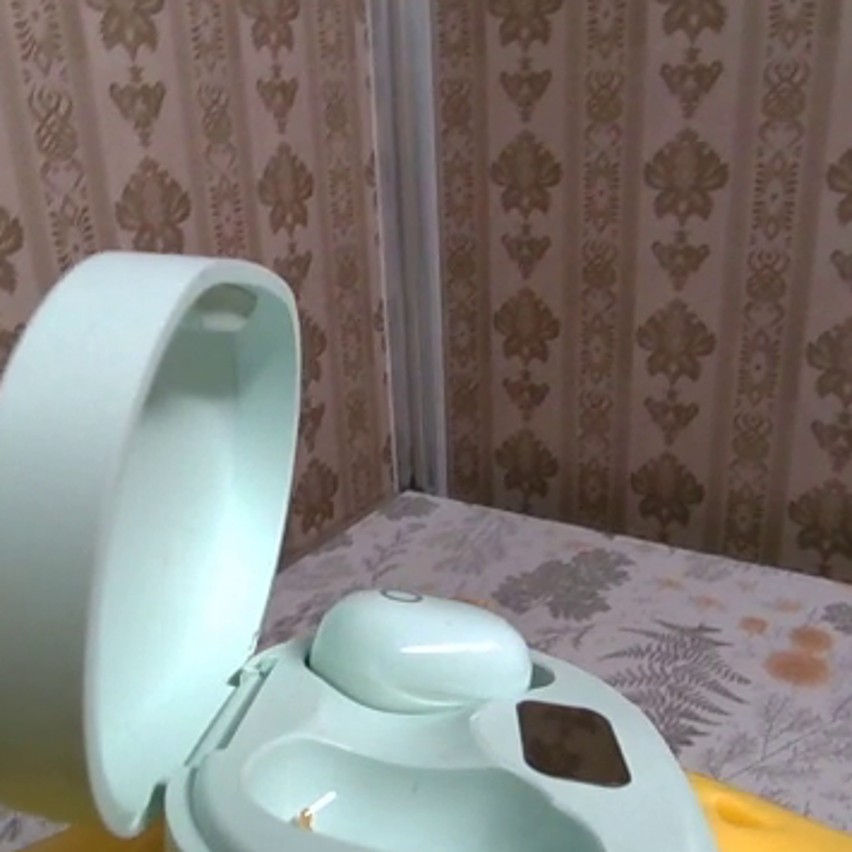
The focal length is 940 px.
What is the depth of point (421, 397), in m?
0.934
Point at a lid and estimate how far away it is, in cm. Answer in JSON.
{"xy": [183, 507], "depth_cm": 8.6}
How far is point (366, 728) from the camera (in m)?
0.076
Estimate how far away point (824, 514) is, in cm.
77.1
